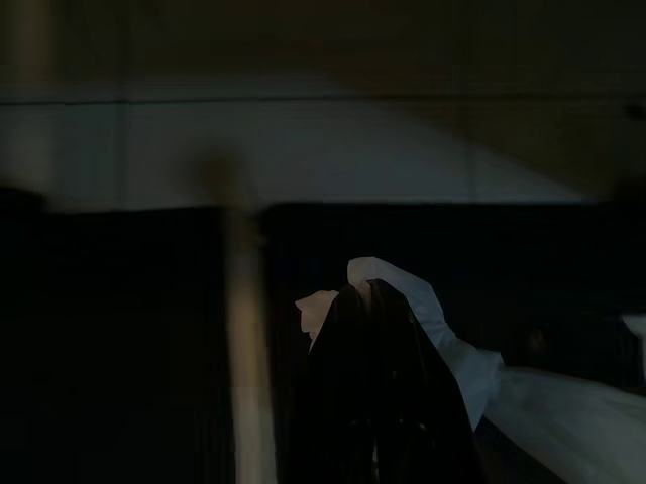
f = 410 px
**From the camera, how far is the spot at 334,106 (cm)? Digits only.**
72.3

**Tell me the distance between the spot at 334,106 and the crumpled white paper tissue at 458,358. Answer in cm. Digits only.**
66.8

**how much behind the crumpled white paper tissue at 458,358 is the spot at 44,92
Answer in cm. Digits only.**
64.6

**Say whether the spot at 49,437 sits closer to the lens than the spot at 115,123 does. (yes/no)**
yes

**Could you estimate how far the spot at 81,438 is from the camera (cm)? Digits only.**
62.9

